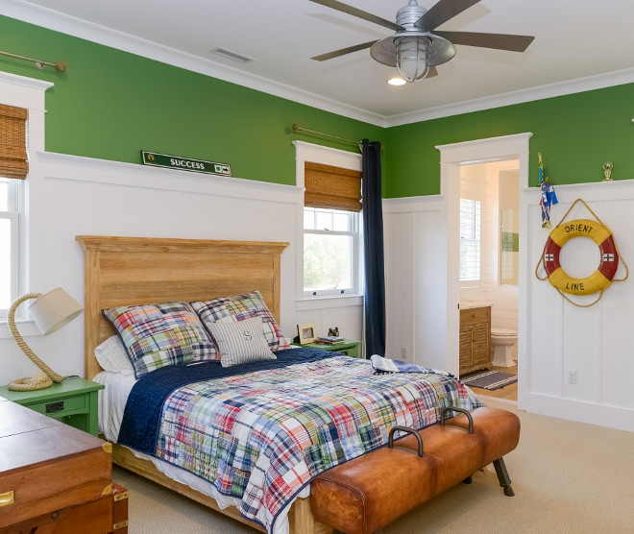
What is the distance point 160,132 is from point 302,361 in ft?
6.12

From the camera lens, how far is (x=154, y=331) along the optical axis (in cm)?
351

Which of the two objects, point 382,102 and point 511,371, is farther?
point 511,371

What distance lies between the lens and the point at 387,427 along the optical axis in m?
2.85

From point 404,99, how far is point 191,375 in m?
3.24

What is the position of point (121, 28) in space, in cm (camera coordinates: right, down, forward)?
(-124, -151, 366)

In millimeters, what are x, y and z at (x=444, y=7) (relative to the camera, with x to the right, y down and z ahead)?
(481, -982, 2188)

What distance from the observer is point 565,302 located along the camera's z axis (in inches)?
185

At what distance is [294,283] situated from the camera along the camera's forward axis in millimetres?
4965

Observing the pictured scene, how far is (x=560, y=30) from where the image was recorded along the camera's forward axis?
3619 mm

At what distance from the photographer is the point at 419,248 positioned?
18.7 feet

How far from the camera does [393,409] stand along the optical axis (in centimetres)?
292

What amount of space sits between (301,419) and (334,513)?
409 millimetres

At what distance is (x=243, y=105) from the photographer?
15.0 feet

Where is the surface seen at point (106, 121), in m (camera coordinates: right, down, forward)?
(-1.37, -0.94, 3.75)

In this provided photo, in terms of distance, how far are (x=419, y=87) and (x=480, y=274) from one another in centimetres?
318

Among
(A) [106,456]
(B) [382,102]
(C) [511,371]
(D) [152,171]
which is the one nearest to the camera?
(A) [106,456]

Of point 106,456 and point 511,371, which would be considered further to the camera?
point 511,371

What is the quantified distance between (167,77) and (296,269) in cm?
186

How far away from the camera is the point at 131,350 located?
3.43 metres

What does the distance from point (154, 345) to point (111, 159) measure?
1.26m

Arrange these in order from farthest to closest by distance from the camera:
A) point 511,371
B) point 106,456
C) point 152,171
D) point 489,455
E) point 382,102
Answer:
1. point 511,371
2. point 382,102
3. point 152,171
4. point 489,455
5. point 106,456

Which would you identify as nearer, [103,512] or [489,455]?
[103,512]
